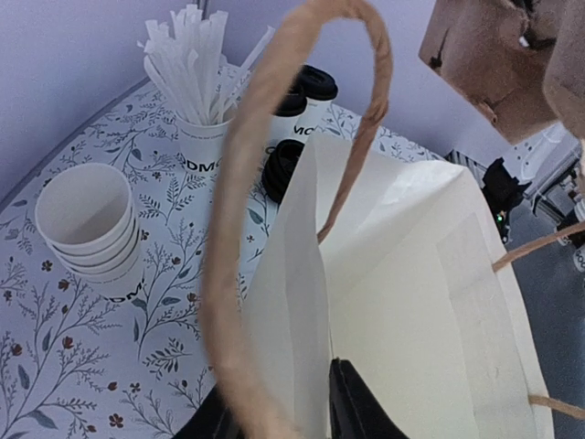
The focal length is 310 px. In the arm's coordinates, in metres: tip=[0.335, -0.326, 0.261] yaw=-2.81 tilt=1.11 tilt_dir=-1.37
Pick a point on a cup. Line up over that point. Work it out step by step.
Cup: at (199, 141)
Going straight down, the gripper lands at: (231, 402)
Error right in the picture ≈ -0.080 m
Error up in the picture ≈ 0.302 m
Picture right, in the arm's axes = (cos(yaw), sin(yaw)) = (cos(-2.81), sin(-2.81)) = (-0.946, -0.326)
Picture up, in the arm's axes = (-sin(yaw), cos(yaw)) = (0.326, -0.946)
Move = error right · picture right + error up · picture up = -0.080 · (-0.946, -0.326) + 0.302 · (0.326, -0.946) = (0.174, -0.260) m
Goal = tip + move = (0.335, -0.326) + (0.174, -0.260) = (0.509, -0.586) m
Length of the move = √(0.174² + (-0.260)²) = 0.313 m
Lined up before moving (within 0.02 m)? 0.313 ≥ 0.02, so no
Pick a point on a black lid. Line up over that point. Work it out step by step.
Black lid: at (293, 105)
Going straight down, the gripper lands at: (231, 402)
Error right in the picture ≈ 0.041 m
Error up in the picture ≈ 0.379 m
Picture right, in the arm's axes = (cos(yaw), sin(yaw)) = (cos(-2.81), sin(-2.81)) = (-0.946, -0.326)
Picture up, in the arm's axes = (-sin(yaw), cos(yaw)) = (0.326, -0.946)
Move = error right · picture right + error up · picture up = 0.041 · (-0.946, -0.326) + 0.379 · (0.326, -0.946) = (0.085, -0.372) m
Goal = tip + move = (0.335, -0.326) + (0.085, -0.372) = (0.420, -0.698) m
Length of the move = √(0.085² + (-0.372)²) = 0.382 m
Lined up before moving (within 0.02 m)? 0.382 ≥ 0.02, so no
